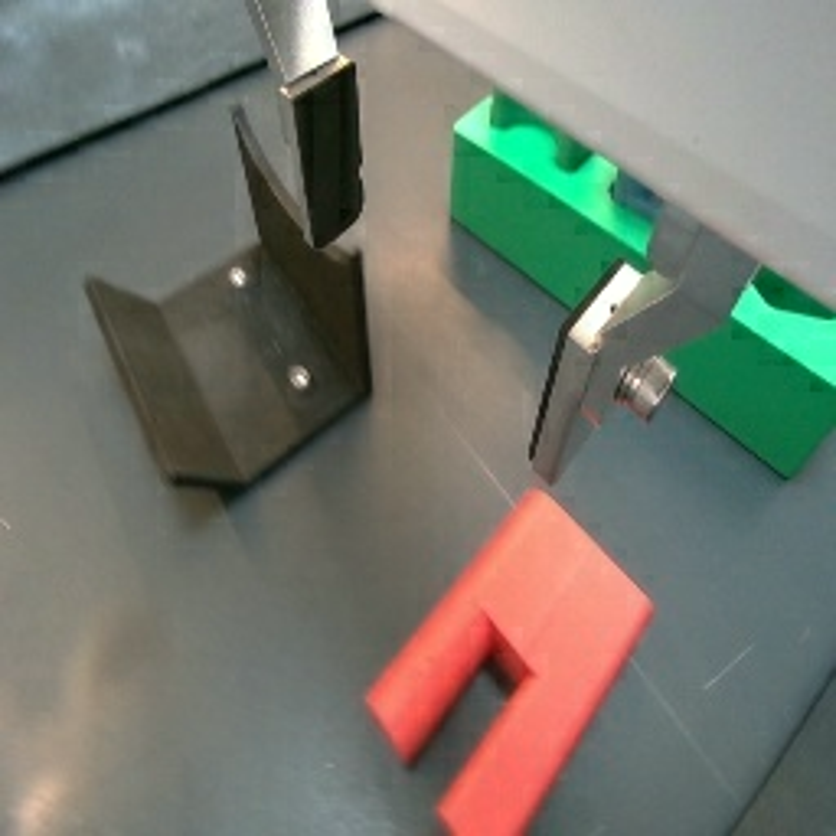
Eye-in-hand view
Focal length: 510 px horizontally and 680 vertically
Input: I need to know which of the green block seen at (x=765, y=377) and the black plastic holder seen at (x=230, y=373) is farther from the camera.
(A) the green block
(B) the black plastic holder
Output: (B) the black plastic holder
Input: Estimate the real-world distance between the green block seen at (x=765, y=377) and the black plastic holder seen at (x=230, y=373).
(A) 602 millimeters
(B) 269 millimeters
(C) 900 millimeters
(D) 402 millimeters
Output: (B) 269 millimeters
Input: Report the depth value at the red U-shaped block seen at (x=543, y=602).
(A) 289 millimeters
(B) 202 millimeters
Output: (B) 202 millimeters
